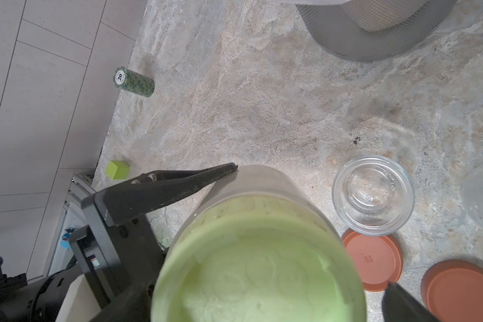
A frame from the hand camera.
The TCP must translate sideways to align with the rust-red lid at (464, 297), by 24.7 cm to the right.
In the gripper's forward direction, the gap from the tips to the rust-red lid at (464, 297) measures 13.2 cm.
